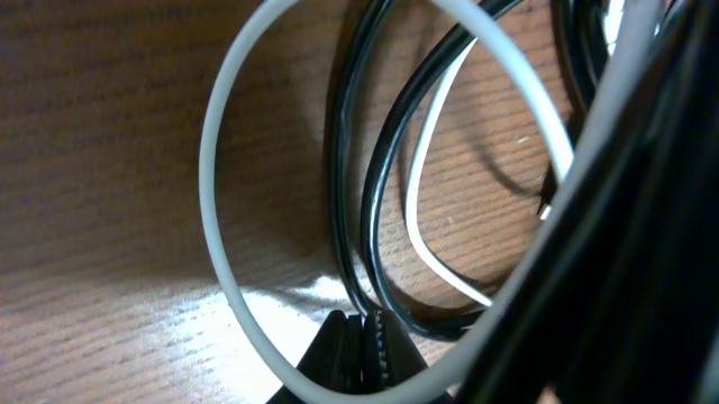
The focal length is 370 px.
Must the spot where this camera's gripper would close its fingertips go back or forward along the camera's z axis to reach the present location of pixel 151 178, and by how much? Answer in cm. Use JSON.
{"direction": "back", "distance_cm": 1.8}

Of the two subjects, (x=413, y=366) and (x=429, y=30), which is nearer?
(x=413, y=366)

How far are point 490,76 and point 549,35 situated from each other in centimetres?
2.1

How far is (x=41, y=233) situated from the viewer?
0.07 meters

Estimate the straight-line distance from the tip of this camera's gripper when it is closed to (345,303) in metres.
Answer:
0.02

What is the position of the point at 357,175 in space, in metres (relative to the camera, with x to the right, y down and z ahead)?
(-0.001, -0.007, 0.096)

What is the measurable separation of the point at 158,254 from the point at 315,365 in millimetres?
47

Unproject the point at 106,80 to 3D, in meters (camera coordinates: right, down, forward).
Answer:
(-0.048, -0.023, 0.068)

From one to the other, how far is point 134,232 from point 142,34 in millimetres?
42

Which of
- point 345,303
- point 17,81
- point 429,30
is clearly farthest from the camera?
point 345,303

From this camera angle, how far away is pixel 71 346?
8.6cm

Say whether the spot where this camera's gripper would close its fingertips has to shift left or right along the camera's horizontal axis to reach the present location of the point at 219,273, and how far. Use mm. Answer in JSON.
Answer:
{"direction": "left", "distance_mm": 34}

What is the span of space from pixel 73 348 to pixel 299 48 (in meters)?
0.09

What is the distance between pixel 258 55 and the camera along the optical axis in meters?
0.07

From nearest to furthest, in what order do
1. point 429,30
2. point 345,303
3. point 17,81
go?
point 17,81
point 429,30
point 345,303

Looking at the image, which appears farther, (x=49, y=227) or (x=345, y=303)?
(x=345, y=303)

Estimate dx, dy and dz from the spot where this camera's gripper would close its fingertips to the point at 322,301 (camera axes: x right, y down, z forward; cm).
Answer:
(-1.1, -0.4, 1.4)

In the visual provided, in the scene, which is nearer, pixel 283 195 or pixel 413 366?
pixel 413 366

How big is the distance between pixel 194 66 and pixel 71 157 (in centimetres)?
3.0

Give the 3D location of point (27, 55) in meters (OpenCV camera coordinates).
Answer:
(-0.057, -0.025, 0.062)

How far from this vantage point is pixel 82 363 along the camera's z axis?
0.09 m

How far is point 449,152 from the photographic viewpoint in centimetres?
10.4

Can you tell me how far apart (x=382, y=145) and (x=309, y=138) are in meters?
0.02

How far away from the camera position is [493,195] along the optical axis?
11.7 centimetres

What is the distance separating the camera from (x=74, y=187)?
7.3 centimetres

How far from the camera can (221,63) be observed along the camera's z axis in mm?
73

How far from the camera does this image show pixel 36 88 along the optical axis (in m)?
0.06
